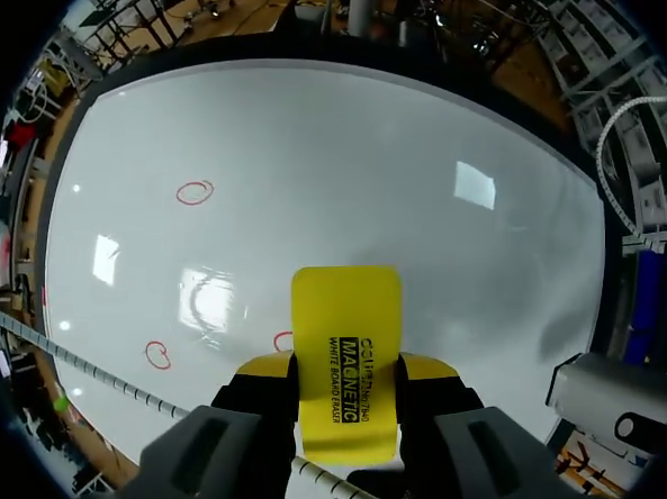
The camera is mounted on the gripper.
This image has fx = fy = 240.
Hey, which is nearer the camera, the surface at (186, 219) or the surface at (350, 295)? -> surface at (350, 295)
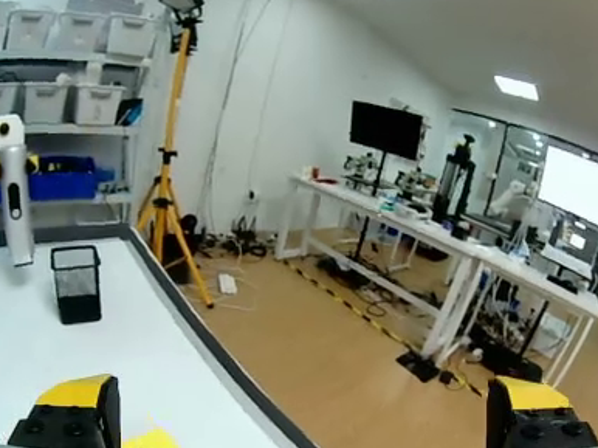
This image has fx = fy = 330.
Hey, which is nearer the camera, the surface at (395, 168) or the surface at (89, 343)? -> surface at (89, 343)
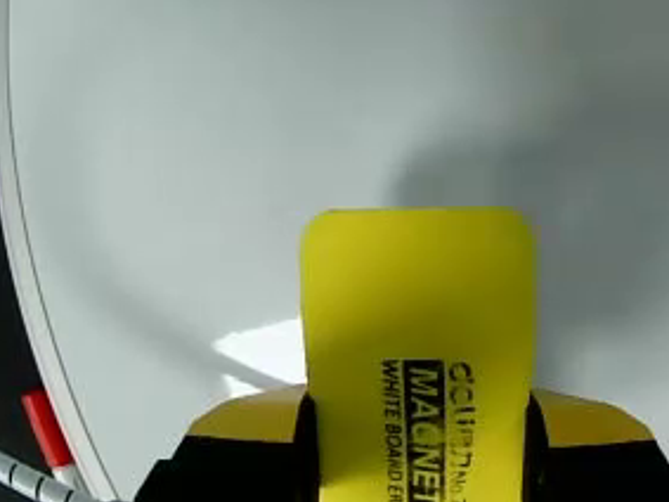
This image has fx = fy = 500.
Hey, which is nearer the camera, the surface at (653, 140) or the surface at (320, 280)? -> surface at (320, 280)
